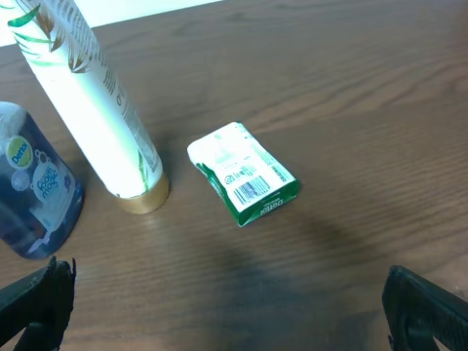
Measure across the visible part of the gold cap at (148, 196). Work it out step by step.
Actual size ≈ 4.0 cm
Opposite edges: (125, 210), (168, 186)
Size in the image = √((168 − 125)² + (210 − 186)²) = 49 px
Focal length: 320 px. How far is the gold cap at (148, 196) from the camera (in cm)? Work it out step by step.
Depth = focal length × actual size ÷ size in the image = 320 × 4.0 ÷ 49 = 26.1 cm
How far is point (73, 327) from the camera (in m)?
0.213
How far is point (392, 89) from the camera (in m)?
0.331
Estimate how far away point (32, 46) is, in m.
0.153
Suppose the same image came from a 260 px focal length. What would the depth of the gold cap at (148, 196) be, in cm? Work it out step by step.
Depth = focal length × actual size ÷ size in the image = 260 × 4.0 ÷ 49 = 21.2 cm
